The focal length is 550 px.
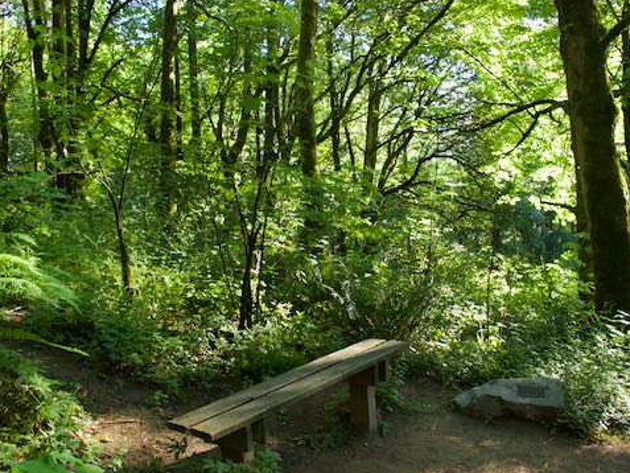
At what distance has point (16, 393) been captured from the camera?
360 cm

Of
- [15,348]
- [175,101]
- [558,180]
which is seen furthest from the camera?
[558,180]

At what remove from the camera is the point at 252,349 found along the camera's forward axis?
213 inches

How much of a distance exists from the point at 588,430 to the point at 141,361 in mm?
3997

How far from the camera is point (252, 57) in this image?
6020 millimetres

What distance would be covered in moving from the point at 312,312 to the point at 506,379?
7.71 feet

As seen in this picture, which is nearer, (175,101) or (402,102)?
(175,101)

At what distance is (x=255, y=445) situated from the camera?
4.25m

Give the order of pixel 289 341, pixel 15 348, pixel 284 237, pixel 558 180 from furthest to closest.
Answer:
pixel 558 180 → pixel 284 237 → pixel 289 341 → pixel 15 348

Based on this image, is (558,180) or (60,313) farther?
(558,180)

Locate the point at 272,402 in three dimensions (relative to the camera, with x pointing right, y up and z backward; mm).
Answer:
(-268, -1055, -3538)

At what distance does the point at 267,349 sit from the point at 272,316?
2.66ft

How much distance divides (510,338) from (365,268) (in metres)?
2.00

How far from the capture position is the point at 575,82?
707 cm

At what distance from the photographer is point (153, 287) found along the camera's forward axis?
6052mm

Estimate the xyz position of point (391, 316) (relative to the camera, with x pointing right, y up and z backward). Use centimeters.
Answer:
(87, -91, -629)

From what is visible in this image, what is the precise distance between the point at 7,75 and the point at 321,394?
9543 millimetres

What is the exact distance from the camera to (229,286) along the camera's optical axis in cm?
614

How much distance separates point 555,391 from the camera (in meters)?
5.19

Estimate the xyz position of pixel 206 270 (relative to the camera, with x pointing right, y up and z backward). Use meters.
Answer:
(-1.33, -0.42, -6.87)

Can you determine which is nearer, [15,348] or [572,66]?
[15,348]

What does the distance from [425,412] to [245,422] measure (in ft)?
8.65

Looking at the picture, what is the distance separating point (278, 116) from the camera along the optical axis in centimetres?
661
